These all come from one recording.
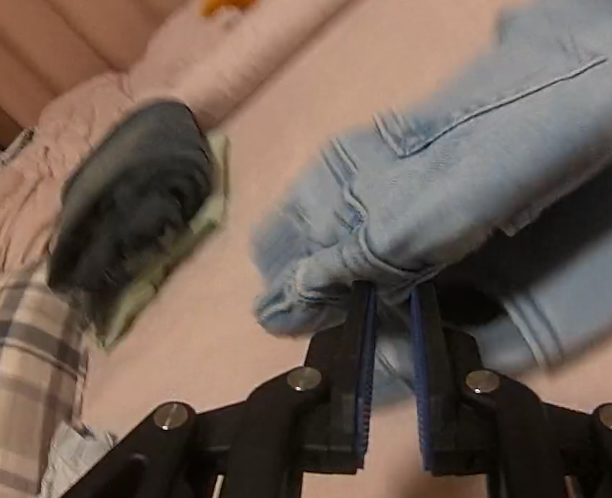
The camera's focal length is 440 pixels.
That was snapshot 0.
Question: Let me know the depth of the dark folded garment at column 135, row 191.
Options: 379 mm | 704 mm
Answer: 379 mm

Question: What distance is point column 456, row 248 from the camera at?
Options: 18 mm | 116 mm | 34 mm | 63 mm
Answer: 116 mm

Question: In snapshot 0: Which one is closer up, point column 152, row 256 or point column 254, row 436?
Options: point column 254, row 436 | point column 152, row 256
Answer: point column 254, row 436

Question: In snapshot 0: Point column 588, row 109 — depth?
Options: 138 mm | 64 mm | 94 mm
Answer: 94 mm

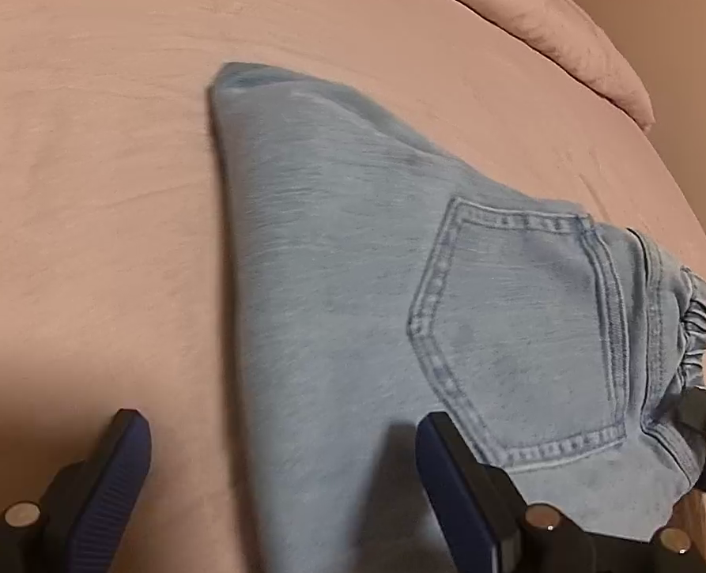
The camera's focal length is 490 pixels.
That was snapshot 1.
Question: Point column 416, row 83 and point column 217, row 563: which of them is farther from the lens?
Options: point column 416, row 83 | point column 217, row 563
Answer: point column 416, row 83

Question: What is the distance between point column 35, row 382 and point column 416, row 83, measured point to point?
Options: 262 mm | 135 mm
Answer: 262 mm

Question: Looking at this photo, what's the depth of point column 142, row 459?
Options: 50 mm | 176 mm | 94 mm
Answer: 94 mm

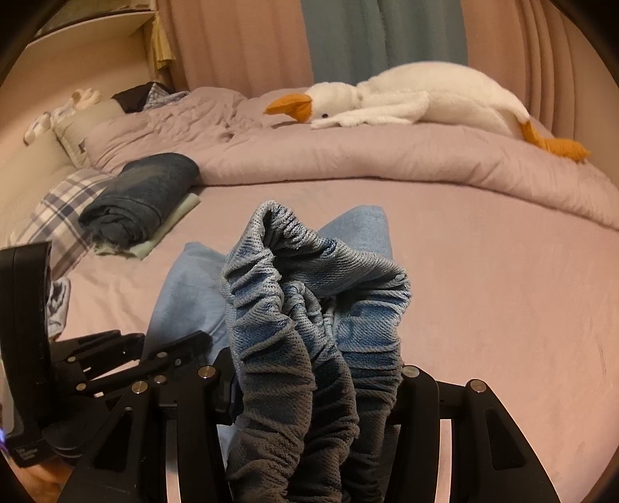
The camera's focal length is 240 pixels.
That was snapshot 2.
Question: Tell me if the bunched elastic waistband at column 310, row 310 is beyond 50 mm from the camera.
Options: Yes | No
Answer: Yes

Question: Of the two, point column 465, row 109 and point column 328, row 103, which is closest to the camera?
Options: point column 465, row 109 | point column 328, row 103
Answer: point column 465, row 109

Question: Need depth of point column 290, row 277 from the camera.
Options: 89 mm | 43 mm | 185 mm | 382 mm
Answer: 89 mm

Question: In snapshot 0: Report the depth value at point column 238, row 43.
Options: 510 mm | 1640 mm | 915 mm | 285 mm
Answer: 510 mm

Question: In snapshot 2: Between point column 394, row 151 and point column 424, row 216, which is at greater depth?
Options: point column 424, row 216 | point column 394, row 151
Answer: point column 394, row 151

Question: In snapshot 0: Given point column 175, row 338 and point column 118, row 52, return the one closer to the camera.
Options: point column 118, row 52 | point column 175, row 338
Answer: point column 175, row 338

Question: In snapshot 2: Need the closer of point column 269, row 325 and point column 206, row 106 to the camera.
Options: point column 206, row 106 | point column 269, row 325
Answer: point column 269, row 325

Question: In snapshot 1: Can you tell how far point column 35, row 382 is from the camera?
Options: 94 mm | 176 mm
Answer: 94 mm

